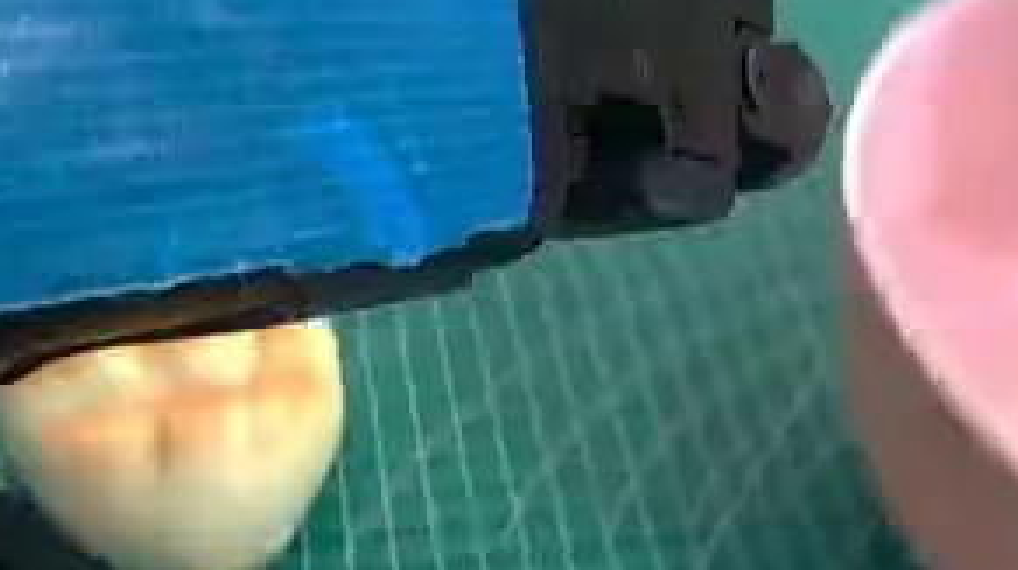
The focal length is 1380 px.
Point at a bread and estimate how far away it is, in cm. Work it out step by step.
Position in the image: (176, 456)
Endpoints: (23, 479), (335, 441)
Apparent size = √((335 - 23)² + (479 - 441)²) = 314 px
True size ≈ 6.1 cm
Depth = focal length · true size / apparent size = 1380 · 6.1 / 314 = 26.8 cm
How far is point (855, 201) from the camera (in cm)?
25.6
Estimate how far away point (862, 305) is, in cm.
24.8
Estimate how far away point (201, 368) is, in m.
0.267
